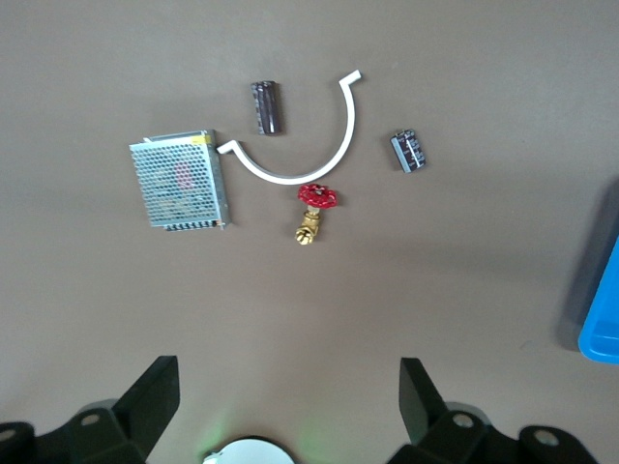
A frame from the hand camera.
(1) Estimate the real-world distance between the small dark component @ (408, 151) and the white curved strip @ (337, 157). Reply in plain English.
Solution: They're about 87 mm apart.
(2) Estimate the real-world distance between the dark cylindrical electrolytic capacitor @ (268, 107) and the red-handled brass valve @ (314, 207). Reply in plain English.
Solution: They're about 135 mm apart.
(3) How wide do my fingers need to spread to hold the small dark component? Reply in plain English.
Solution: I'd say 31 mm.
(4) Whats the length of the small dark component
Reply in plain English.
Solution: Looks like 48 mm.
